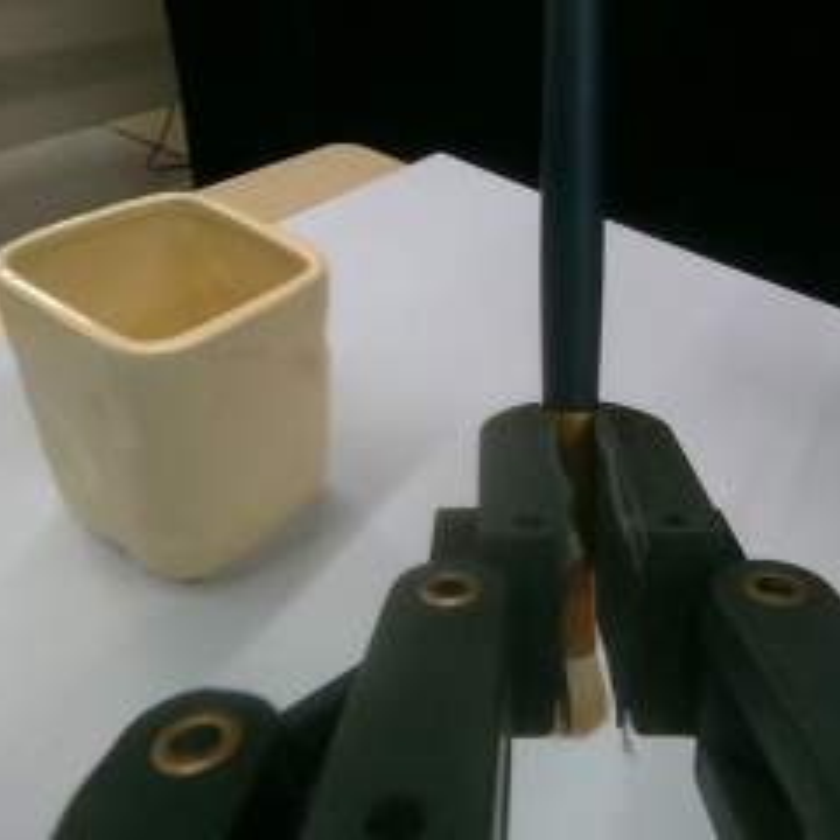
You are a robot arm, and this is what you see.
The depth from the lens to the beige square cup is 11.5 inches.
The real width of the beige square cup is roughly 3.9 inches.
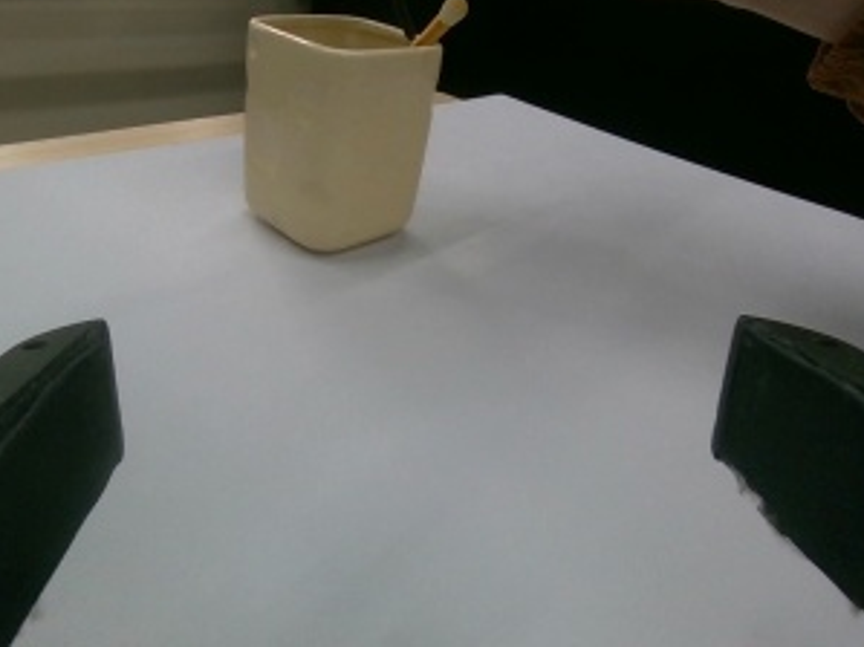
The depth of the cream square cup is 11.5 inches.
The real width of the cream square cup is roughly 3.8 inches.
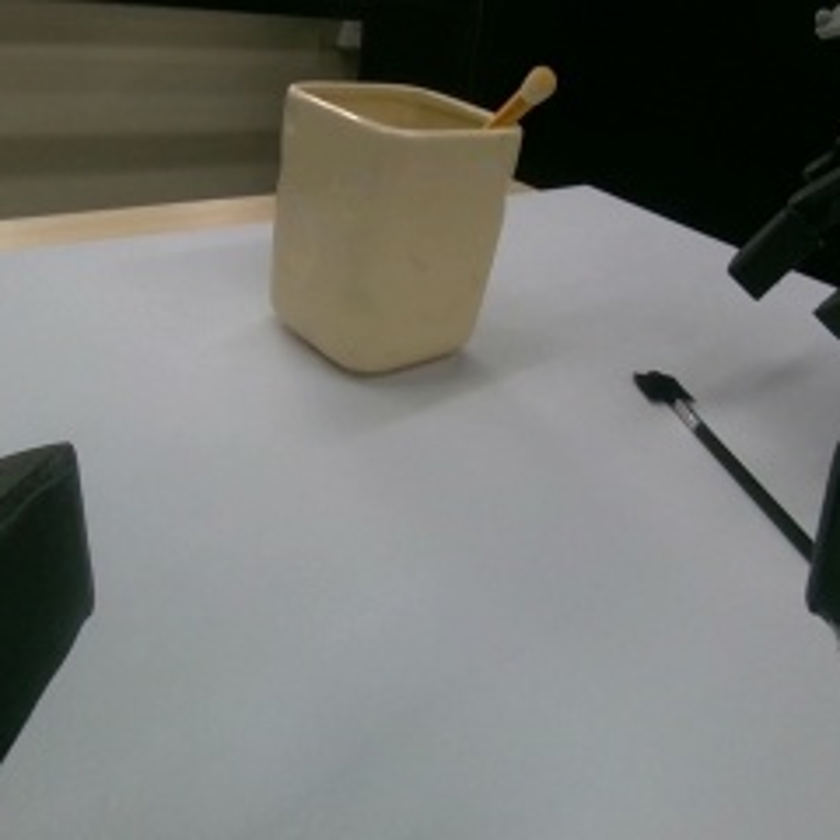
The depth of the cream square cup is 11.3 inches.
